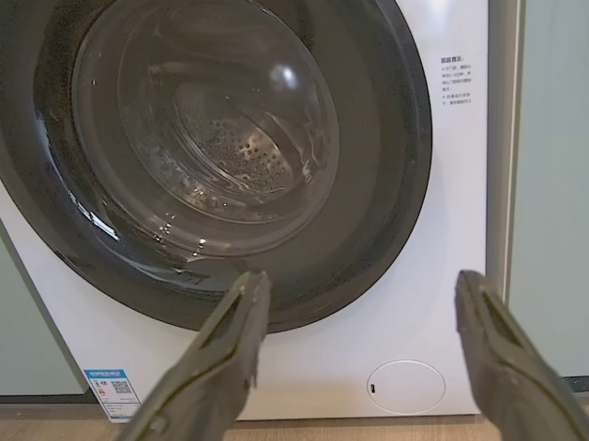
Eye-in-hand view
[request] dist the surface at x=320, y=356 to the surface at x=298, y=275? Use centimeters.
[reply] 15cm.
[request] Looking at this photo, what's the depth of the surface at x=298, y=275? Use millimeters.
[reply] 567mm.
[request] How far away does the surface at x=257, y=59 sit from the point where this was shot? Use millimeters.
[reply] 494mm.
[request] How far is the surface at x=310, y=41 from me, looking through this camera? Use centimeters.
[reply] 46cm.
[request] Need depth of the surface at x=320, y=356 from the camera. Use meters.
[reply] 0.65m.
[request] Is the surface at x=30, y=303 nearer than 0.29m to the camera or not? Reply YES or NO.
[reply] NO.
